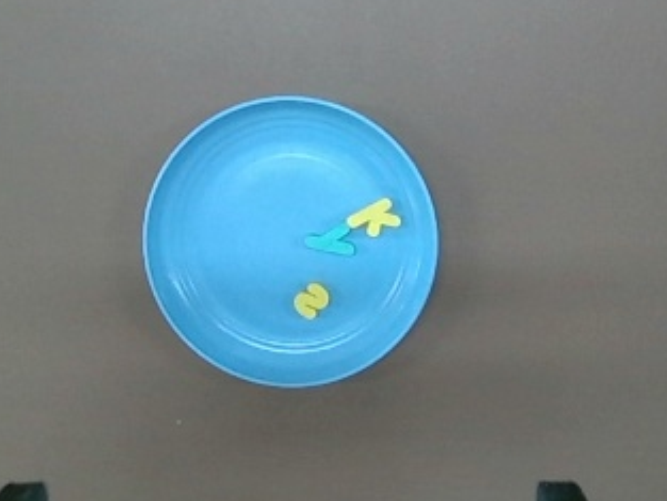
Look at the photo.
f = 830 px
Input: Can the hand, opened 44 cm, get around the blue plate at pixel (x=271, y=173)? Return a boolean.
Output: true
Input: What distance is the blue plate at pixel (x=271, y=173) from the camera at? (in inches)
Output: 22.3
